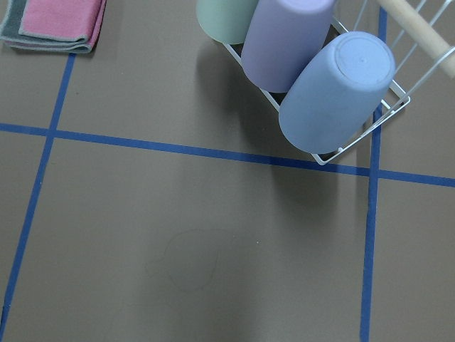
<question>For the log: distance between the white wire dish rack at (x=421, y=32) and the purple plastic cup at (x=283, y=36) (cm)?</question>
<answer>10.3</answer>
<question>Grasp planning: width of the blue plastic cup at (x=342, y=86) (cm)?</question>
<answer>6.5</answer>
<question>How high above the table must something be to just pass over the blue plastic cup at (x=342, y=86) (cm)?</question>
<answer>16.4</answer>
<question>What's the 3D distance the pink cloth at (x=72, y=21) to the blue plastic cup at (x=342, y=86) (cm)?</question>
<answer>38.4</answer>
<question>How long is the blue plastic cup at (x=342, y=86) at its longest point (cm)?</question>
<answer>11.7</answer>
